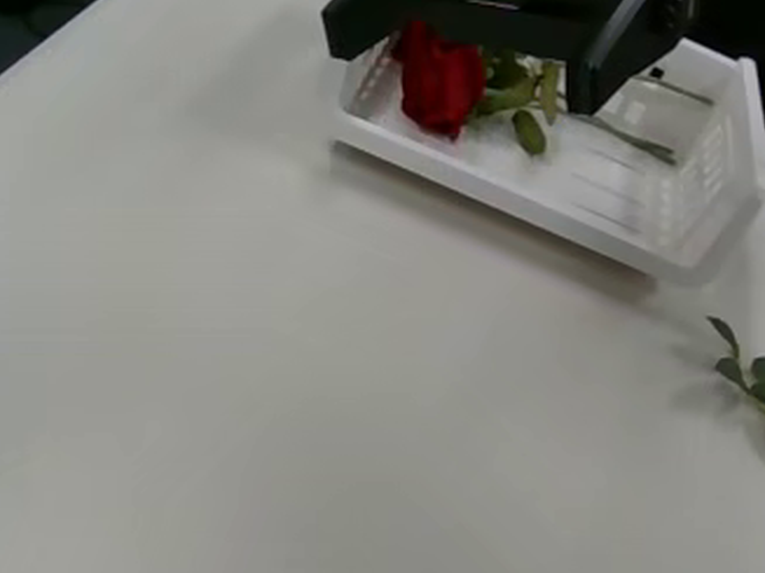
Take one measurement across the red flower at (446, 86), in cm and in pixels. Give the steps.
Real size: about 7.4 cm
Endpoints: (404, 66), (476, 101)
Apparent size = sqrt((476 - 404)^2 + (101 - 66)^2) = 80 px
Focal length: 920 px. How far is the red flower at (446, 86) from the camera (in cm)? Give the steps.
Depth = focal length * real size / apparent size = 920 * 7.4 / 80 = 85.1 cm
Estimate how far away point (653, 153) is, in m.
0.933
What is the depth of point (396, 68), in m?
0.884
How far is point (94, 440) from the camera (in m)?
0.515
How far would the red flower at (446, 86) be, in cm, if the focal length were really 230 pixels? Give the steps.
Depth = focal length * real size / apparent size = 230 * 7.4 / 80 = 21.3 cm
